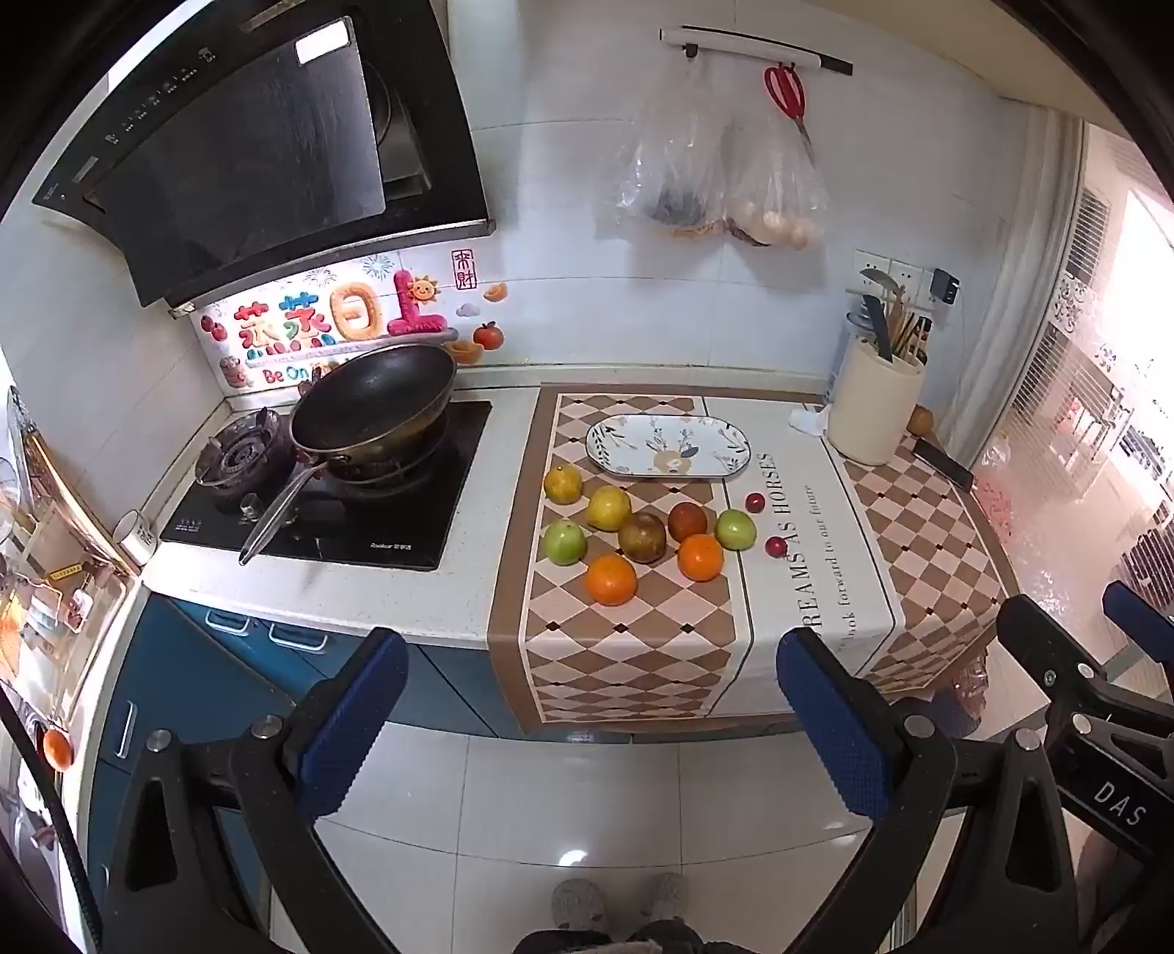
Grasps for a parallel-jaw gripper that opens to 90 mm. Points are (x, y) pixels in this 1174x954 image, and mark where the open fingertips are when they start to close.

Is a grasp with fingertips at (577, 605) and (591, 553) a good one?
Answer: No

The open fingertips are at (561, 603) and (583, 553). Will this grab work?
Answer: No

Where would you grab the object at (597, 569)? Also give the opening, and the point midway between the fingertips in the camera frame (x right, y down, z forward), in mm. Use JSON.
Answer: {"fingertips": [[578, 584], [643, 586]], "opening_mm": 83, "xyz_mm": [26, 112, 567]}

